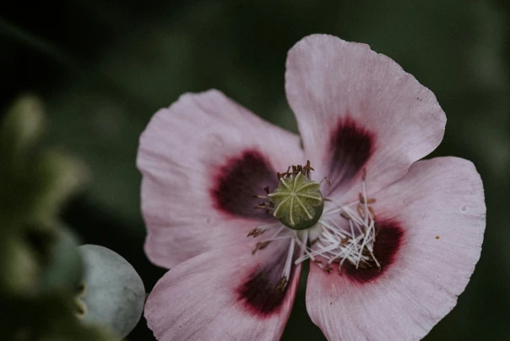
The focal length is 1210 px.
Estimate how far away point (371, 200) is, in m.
0.372
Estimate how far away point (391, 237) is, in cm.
36.6
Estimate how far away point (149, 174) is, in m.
0.353
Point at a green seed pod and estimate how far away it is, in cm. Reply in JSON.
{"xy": [111, 291], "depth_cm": 30.6}
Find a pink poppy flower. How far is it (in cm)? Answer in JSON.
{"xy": [353, 240], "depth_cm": 36.8}
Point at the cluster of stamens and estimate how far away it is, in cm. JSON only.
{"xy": [323, 230], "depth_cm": 37.7}
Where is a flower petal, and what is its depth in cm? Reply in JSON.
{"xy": [408, 262], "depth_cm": 35.0}
